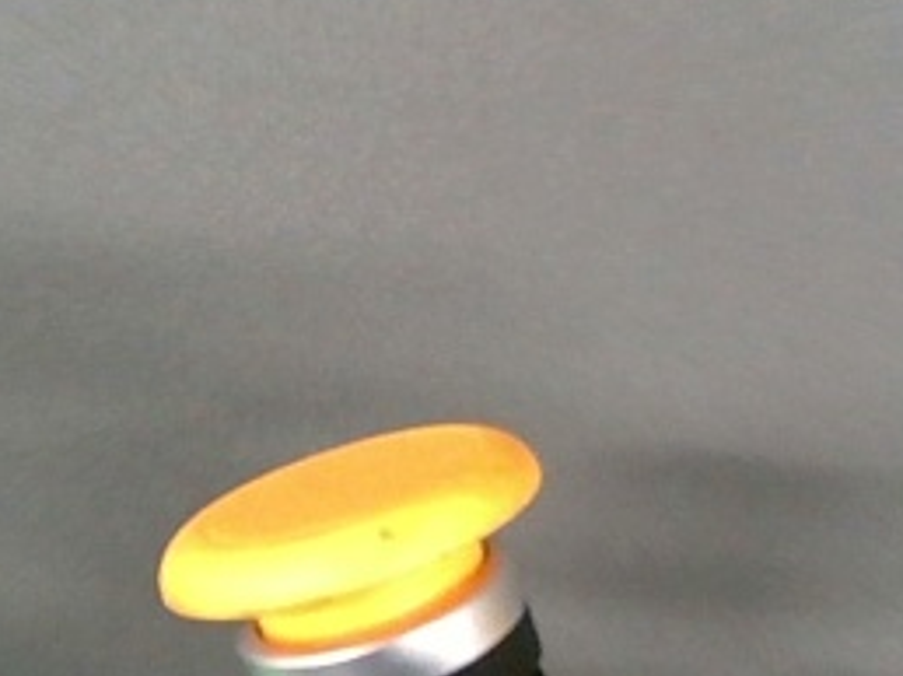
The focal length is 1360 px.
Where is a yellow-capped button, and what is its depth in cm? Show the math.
Location: (351, 541)
Opposite edges: (167, 599), (535, 489)
Span in pixels = sqrt((535 - 167)^2 + (599 - 489)^2) = 384 px
True span ≈ 3.9 cm
Depth = focal length * true span / span in pixels = 1360 * 3.9 / 384 = 13.8 cm
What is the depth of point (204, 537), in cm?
13.9
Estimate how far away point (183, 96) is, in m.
0.203
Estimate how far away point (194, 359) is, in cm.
21.1
